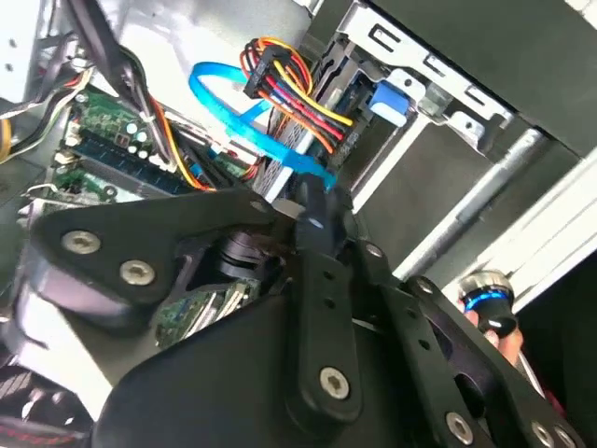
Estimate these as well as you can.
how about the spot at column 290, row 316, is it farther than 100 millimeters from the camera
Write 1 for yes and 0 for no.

0

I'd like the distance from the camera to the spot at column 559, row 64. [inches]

Approximately 5.5 inches.

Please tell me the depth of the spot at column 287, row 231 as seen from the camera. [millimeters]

Approximately 115 millimeters.

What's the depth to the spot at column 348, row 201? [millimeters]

Approximately 151 millimeters.

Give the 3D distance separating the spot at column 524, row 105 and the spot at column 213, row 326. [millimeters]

Approximately 147 millimeters.

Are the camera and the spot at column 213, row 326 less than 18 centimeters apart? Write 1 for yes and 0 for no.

1

